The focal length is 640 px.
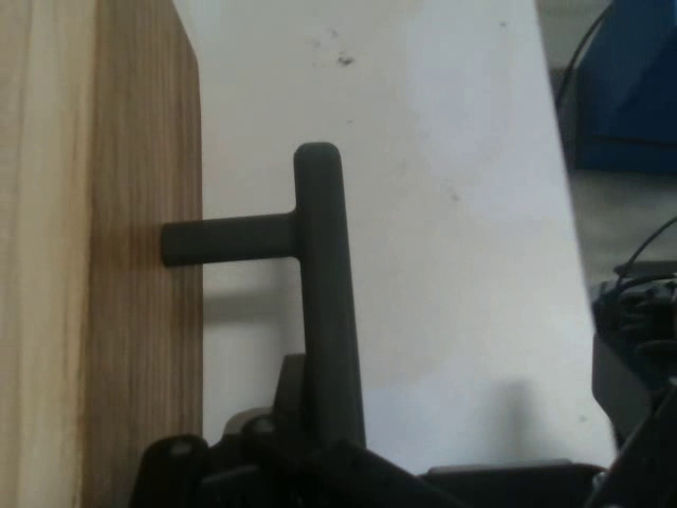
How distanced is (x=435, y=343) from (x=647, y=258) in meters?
0.677

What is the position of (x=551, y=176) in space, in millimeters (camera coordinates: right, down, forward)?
(85, -31, 259)

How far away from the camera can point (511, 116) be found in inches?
10.50

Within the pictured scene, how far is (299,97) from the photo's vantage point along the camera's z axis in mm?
272

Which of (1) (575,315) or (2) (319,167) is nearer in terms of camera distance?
(2) (319,167)

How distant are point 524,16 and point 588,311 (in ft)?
0.431

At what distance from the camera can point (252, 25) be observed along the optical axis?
28.3cm

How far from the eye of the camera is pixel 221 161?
265 mm

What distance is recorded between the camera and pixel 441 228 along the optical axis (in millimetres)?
254

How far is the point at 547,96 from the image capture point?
269 mm

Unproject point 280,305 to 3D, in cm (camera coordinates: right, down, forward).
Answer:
(-2.3, 2.0, 25.0)

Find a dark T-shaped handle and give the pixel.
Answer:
(312, 264)

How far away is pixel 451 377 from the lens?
0.781 ft

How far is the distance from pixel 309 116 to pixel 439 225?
0.072 metres

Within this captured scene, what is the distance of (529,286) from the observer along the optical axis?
0.247 meters

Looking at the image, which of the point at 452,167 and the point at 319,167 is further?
the point at 452,167

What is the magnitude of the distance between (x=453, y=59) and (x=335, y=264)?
0.145 meters
